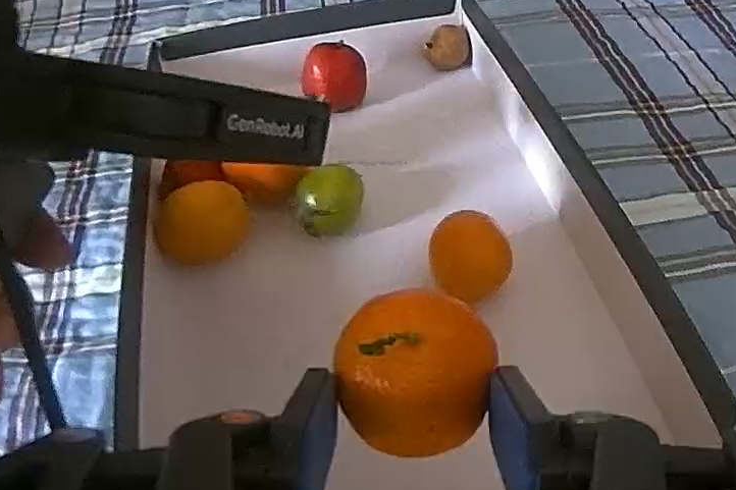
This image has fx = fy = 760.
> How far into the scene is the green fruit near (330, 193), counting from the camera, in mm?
~301 mm
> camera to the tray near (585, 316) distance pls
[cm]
~27.4 cm
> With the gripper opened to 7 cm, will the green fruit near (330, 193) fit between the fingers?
Yes
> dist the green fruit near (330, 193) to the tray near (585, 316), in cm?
~11.0 cm
